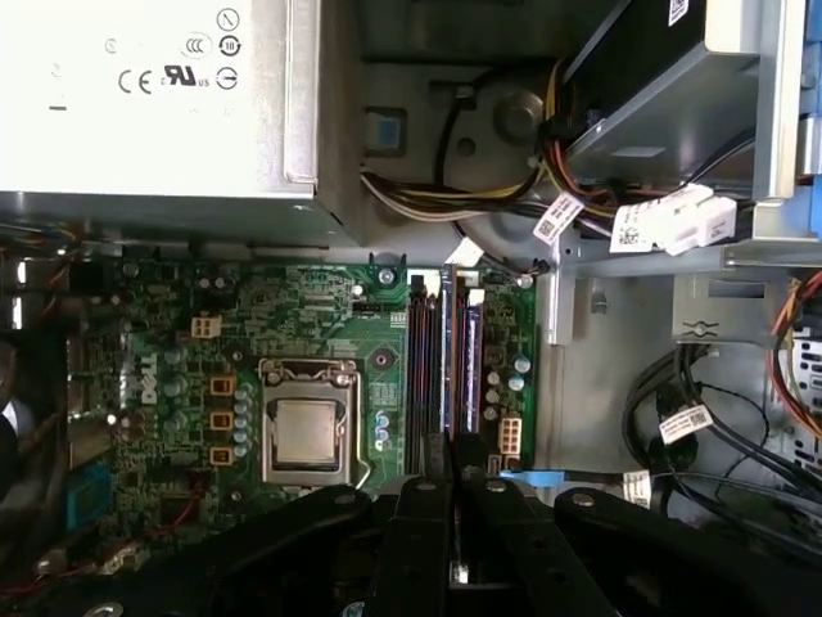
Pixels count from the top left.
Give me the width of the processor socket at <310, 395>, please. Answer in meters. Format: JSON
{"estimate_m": 0.049}
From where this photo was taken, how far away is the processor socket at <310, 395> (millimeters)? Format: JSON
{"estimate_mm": 262}
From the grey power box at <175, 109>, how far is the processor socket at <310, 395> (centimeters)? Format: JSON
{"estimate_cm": 16.9}
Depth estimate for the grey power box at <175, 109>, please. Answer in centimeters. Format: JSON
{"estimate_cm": 11.8}
